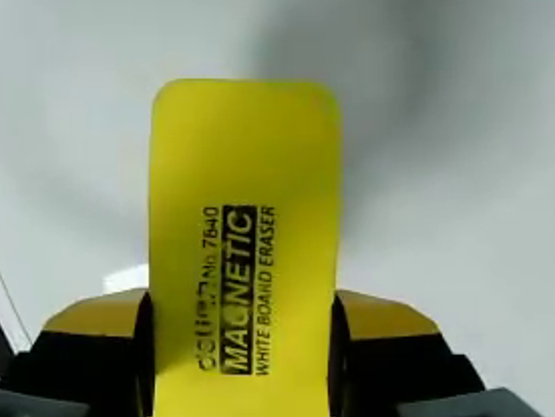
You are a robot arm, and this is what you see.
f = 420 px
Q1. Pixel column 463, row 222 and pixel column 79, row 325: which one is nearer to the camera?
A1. It's pixel column 79, row 325.

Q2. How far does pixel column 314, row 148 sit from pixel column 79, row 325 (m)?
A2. That's roughly 0.065 metres.

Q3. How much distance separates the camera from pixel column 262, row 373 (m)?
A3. Around 0.097 metres.

